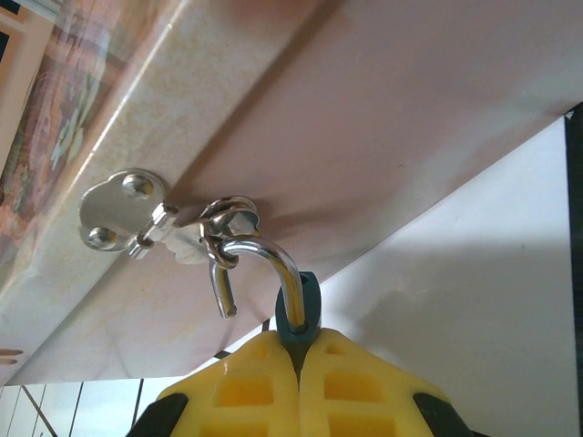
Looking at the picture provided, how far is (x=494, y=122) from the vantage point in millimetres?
84

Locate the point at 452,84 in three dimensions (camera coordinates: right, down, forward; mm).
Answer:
(32, -28, 72)

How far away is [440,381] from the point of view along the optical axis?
9.2 cm

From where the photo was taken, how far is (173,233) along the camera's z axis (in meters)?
0.08

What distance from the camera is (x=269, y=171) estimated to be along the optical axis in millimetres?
77

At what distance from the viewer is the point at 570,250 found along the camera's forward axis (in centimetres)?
7.9

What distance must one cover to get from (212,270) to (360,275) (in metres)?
0.05

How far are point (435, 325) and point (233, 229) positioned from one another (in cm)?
6.0

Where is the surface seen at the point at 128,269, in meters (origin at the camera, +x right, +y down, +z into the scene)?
(-0.040, 0.012, 0.089)

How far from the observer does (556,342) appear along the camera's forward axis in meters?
0.08

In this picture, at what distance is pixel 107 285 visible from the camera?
9.3 cm

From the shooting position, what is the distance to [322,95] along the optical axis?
0.215 ft

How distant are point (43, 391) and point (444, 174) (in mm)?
405

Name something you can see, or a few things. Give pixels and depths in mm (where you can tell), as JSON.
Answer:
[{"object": "small silvery hasp plate", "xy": [122, 214], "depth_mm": 70}, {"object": "metal ring", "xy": [223, 218]}, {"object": "padlock", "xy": [299, 305], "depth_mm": 83}]

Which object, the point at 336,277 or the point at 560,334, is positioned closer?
the point at 560,334

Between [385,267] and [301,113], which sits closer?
[301,113]

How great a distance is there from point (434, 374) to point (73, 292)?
0.09 metres

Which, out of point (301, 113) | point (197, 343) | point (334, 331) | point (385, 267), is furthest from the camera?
point (197, 343)
